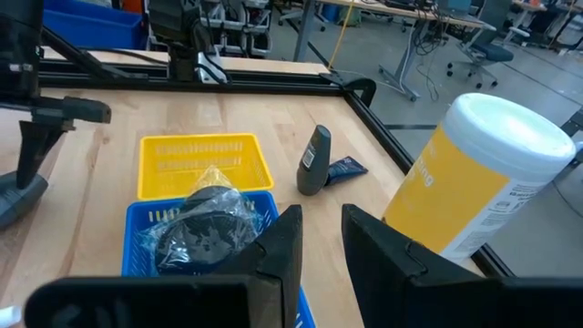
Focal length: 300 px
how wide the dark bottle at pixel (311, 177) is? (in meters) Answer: about 0.038 metres
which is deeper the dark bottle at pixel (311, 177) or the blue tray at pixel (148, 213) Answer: the dark bottle
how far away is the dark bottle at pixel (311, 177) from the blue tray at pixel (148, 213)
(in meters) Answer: about 0.208 metres
